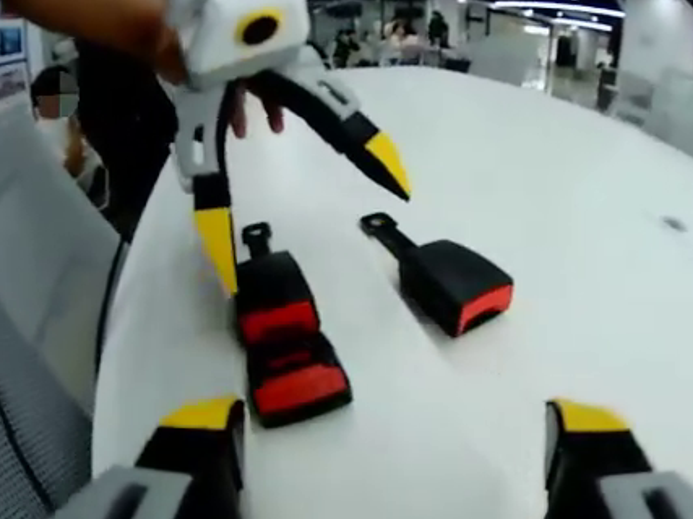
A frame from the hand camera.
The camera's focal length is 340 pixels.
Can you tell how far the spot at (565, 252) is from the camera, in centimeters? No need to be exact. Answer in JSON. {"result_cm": 26}
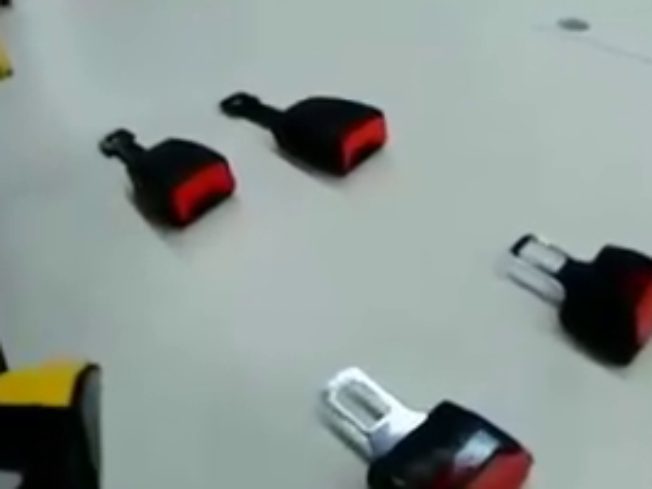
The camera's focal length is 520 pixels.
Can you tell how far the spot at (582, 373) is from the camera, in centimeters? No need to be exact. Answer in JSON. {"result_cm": 21}
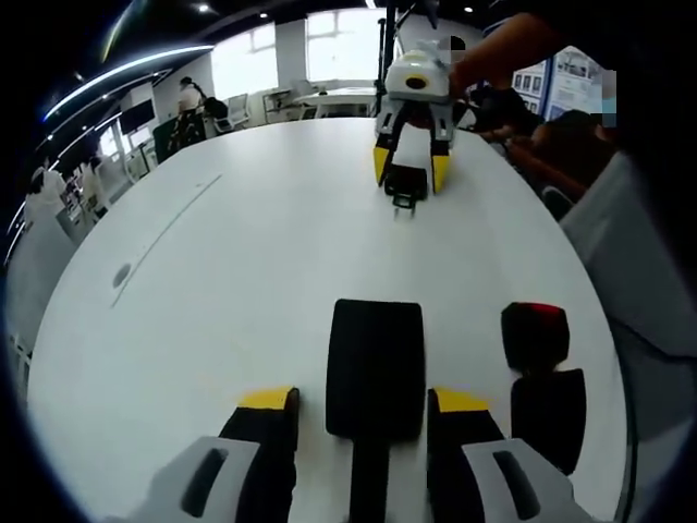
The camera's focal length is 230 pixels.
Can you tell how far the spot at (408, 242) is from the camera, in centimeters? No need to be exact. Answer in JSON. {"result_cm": 21}
